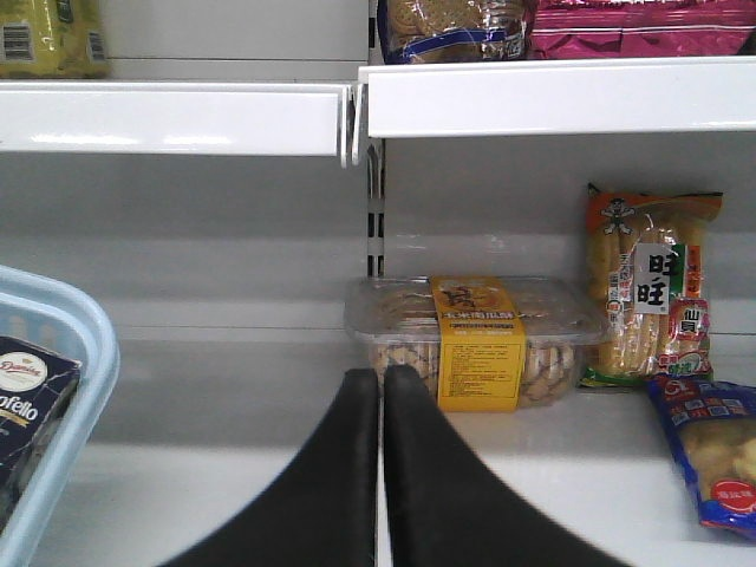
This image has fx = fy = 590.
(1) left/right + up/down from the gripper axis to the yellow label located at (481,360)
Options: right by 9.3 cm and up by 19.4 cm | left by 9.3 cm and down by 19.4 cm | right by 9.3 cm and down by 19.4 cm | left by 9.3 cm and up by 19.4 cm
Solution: right by 9.3 cm and down by 19.4 cm
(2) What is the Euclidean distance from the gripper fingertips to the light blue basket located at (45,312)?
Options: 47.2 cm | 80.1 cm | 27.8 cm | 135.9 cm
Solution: 27.8 cm
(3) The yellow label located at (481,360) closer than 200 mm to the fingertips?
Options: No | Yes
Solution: No
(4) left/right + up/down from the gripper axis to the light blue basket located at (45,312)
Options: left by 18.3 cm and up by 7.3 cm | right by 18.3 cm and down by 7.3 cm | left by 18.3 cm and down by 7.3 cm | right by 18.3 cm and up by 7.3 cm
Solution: left by 18.3 cm and down by 7.3 cm
